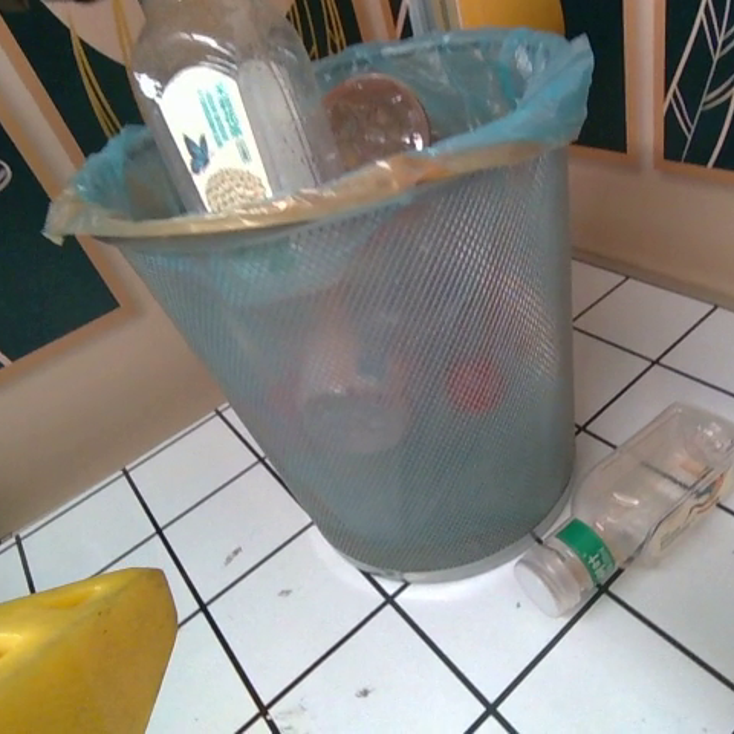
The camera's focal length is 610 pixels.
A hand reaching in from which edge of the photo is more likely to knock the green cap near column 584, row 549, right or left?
Right
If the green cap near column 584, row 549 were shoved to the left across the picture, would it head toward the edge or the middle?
The middle
